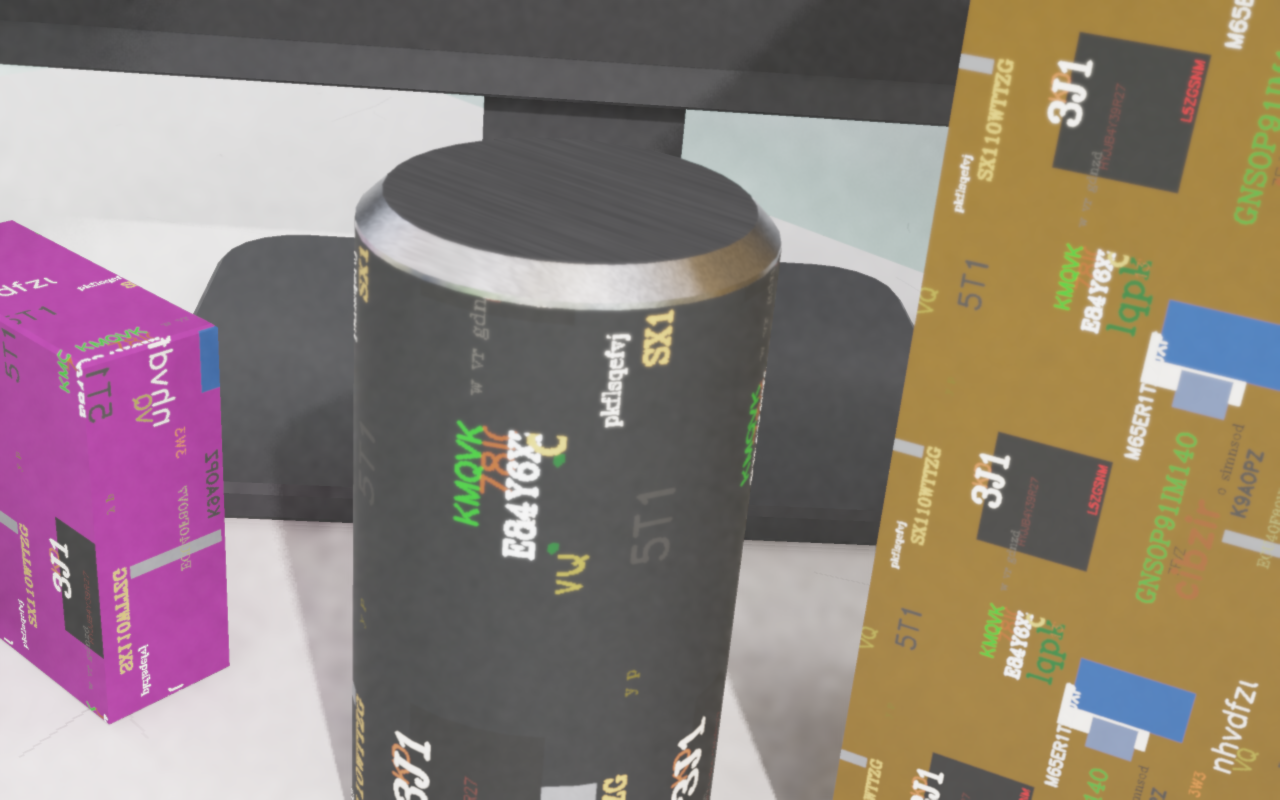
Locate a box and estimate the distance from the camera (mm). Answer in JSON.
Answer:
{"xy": [108, 481], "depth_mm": 293}

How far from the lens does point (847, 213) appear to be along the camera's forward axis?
689 millimetres

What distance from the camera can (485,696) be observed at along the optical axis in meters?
0.25

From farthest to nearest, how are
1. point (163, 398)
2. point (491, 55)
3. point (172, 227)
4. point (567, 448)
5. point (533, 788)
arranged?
1. point (172, 227)
2. point (491, 55)
3. point (163, 398)
4. point (533, 788)
5. point (567, 448)

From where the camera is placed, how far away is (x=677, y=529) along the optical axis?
0.24m

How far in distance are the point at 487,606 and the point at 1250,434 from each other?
0.11m

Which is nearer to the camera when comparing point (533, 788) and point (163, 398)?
point (533, 788)

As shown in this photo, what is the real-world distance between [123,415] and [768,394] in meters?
0.21

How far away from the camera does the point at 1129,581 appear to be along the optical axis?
0.24 meters

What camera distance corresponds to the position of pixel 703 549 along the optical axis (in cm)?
25.1

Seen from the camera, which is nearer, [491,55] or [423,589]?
[423,589]

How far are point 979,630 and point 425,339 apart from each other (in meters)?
0.10

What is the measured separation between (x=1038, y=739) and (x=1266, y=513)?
0.05 metres

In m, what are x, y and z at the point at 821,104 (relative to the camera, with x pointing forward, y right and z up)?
(0.431, 0.049, 0.079)

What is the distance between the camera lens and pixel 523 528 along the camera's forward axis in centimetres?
23.7

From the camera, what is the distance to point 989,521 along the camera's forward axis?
0.25 metres

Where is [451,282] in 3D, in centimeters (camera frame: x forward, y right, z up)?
(22.4, -2.6, 1.6)

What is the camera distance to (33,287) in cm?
30.7
